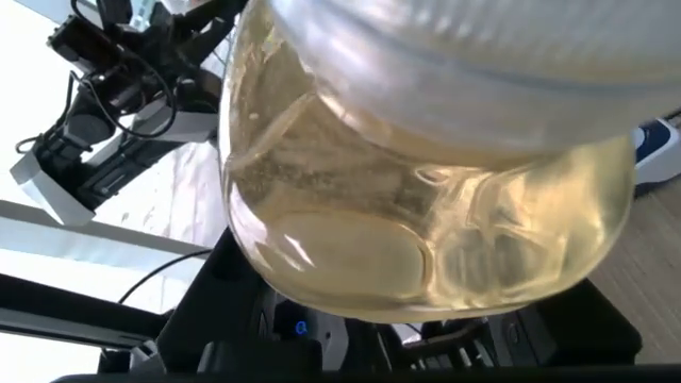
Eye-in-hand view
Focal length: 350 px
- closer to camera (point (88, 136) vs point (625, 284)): point (625, 284)
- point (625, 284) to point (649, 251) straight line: 3.7 cm
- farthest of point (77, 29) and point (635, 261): point (77, 29)
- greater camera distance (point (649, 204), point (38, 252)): point (38, 252)
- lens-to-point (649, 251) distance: 31.1 cm
